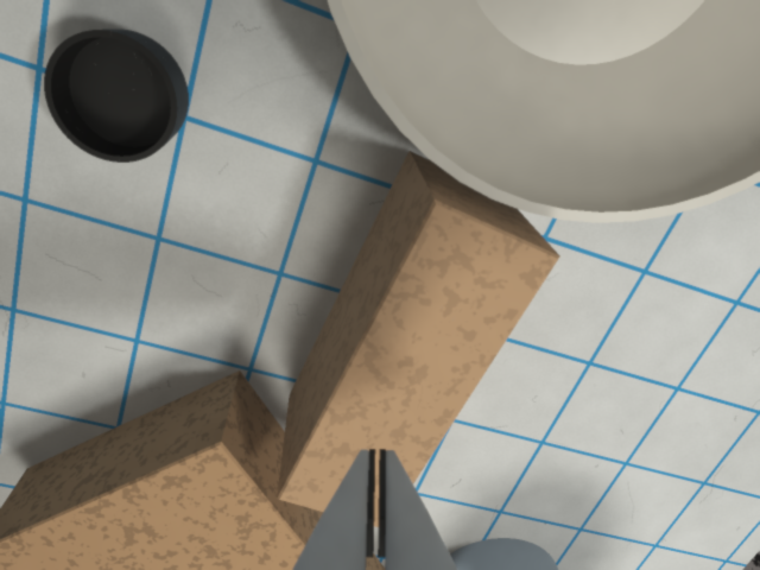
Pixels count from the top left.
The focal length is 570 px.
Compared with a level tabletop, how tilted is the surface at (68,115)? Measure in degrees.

89°

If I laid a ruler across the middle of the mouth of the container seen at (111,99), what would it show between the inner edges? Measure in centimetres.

3.5 cm

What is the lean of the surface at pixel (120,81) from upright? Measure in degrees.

90°

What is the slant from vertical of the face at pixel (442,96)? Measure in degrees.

46°

